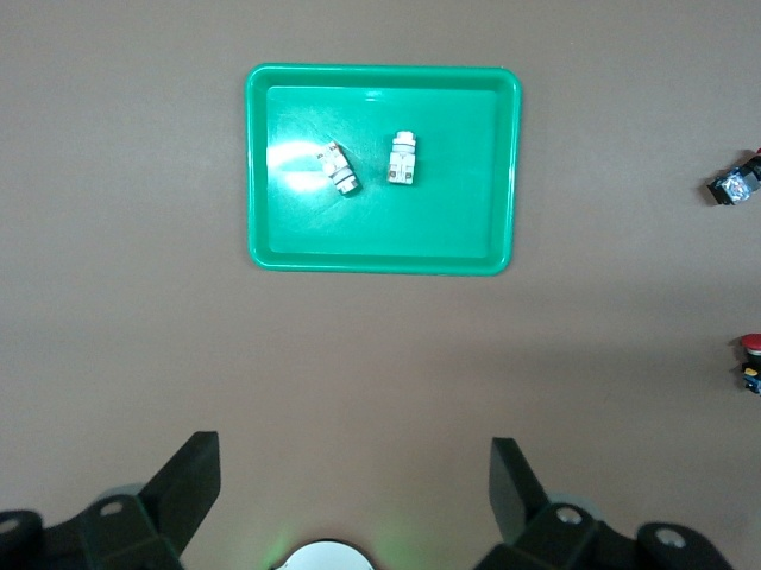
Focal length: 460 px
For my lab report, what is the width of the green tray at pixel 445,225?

0.34 m

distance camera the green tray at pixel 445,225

0.61 m

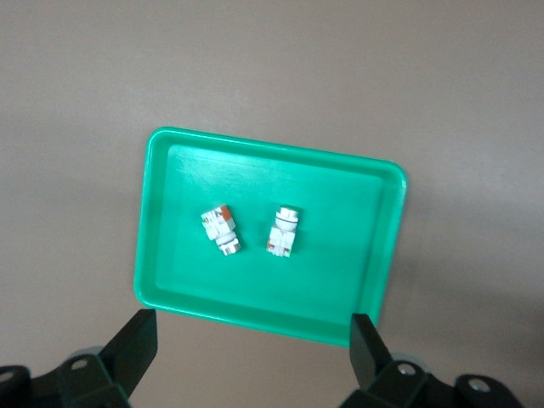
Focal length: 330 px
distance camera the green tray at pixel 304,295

0.47 m

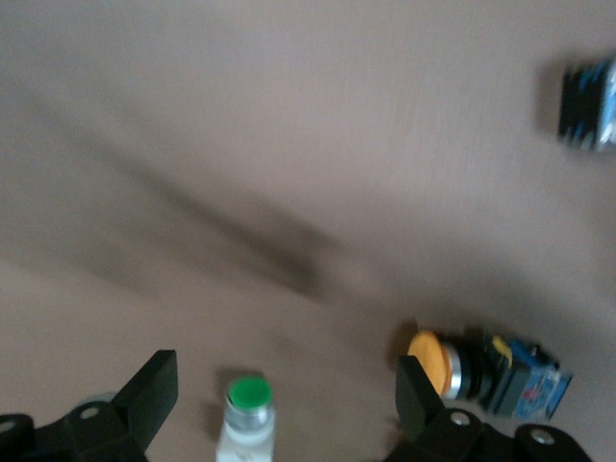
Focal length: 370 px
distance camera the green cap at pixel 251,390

0.21 m

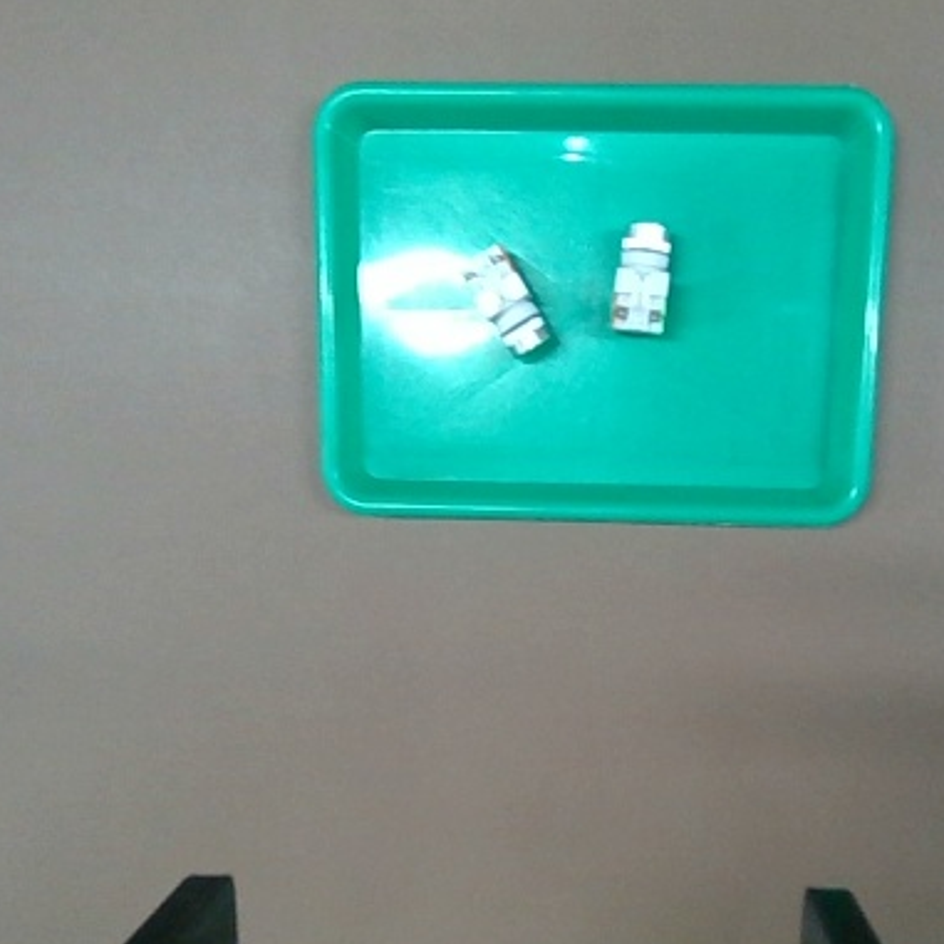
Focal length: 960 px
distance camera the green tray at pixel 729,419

0.61 m

